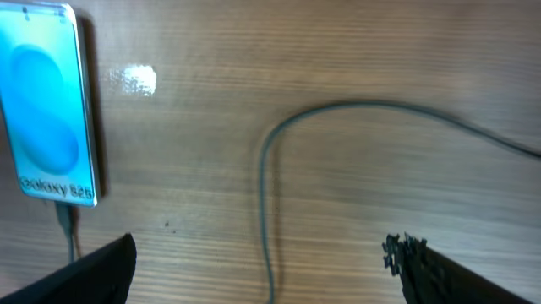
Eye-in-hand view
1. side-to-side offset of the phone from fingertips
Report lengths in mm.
160 mm to the left to line up with the phone.
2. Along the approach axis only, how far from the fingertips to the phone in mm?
About 124 mm, forward only.
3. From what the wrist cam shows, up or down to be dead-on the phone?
Up, toward the phone.
